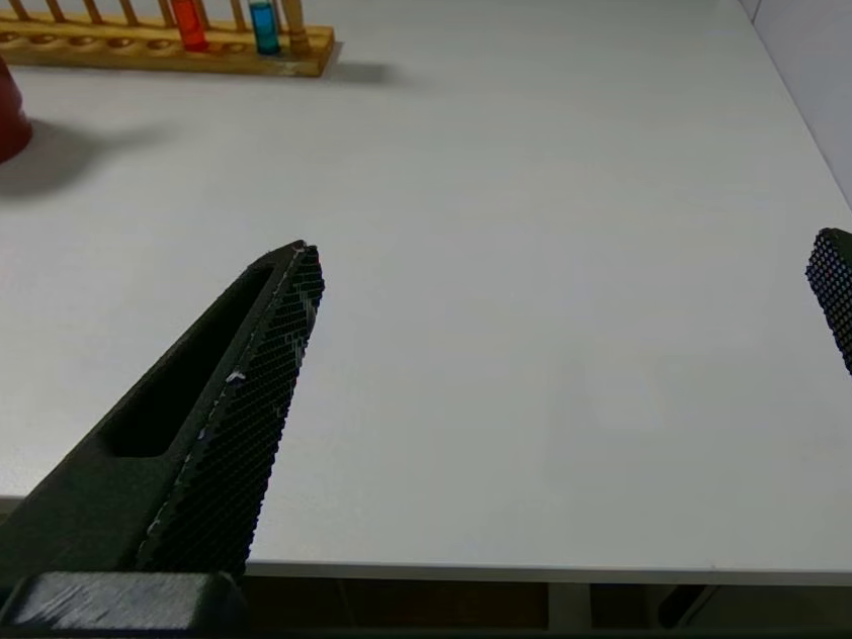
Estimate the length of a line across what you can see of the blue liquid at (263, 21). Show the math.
Physical size ≈ 3.8 cm
Edges: (260, 2), (270, 53)
Size in the image = √((270 - 260)² + (53 - 2)²) = 52 px
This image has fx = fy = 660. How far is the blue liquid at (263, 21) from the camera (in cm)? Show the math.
Depth = focal length · physical size / size in the image = 660 · 3.8 / 52 = 48.2 cm
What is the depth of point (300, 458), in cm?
29.9
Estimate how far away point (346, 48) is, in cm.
56.6
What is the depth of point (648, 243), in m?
0.418
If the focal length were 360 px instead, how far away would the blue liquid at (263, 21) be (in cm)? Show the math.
Depth = focal length · physical size / size in the image = 360 · 3.8 / 52 = 26.3 cm
